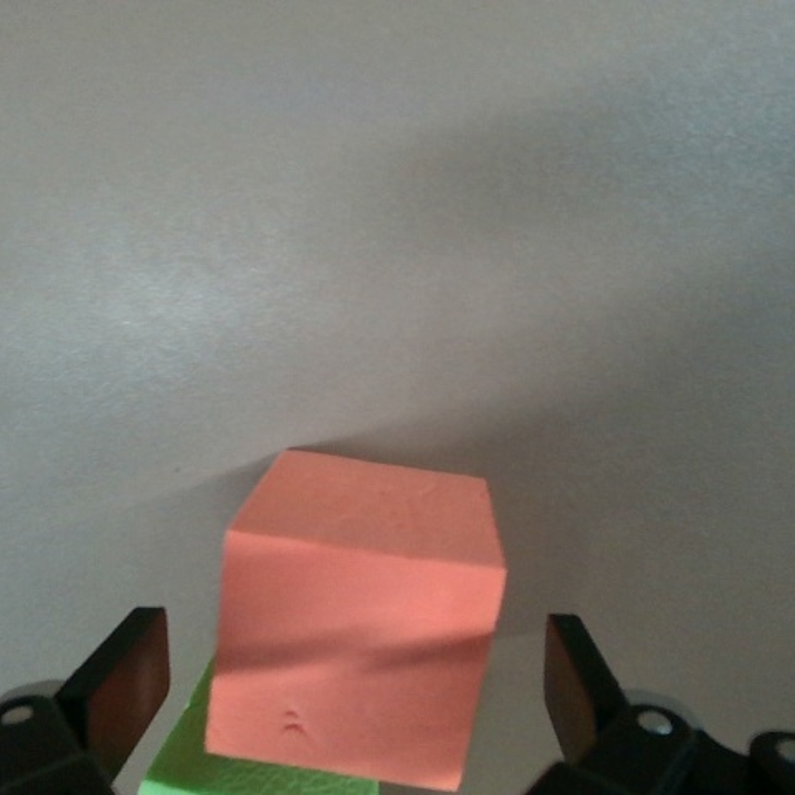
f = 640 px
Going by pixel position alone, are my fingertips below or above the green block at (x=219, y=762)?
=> Above.
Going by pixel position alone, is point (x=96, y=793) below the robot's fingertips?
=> Yes.
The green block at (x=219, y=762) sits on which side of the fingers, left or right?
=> left
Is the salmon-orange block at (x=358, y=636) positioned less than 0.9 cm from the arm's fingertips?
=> No.
